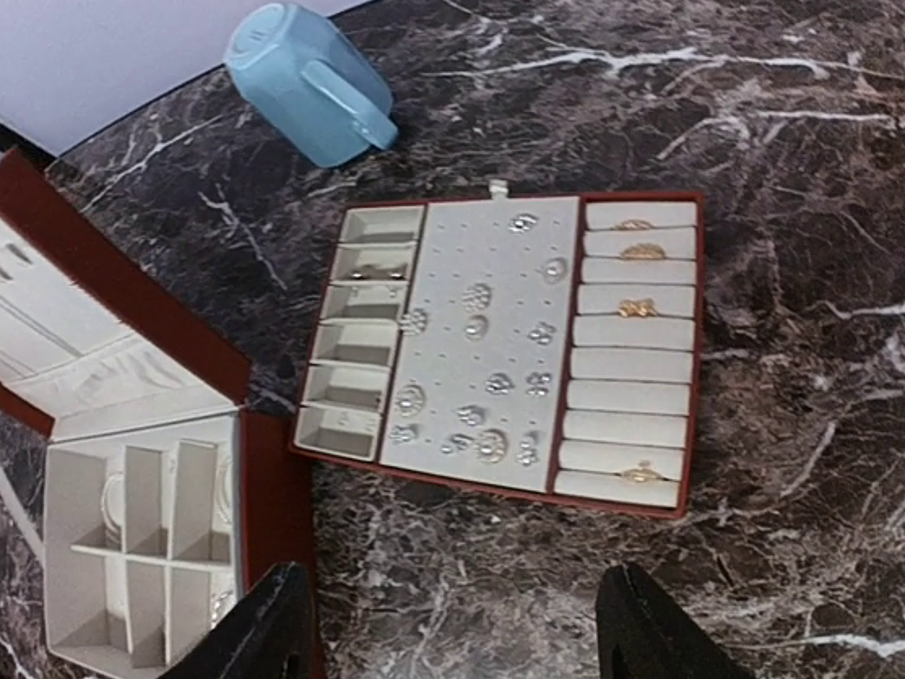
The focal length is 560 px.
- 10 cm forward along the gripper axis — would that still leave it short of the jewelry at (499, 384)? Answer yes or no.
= yes
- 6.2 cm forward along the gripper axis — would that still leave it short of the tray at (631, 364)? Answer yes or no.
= yes
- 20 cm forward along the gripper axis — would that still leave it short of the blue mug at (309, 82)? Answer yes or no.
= yes
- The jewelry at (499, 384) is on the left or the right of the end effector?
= right
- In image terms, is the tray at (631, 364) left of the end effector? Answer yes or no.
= no
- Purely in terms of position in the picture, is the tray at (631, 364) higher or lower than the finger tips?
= higher
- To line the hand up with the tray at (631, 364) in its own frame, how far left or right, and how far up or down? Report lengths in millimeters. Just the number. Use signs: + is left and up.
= [-79, -39]
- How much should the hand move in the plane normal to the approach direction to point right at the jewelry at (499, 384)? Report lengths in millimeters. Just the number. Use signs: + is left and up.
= [-21, -58]
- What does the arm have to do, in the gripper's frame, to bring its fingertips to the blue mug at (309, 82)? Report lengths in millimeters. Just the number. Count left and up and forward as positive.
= [90, 77, 284]
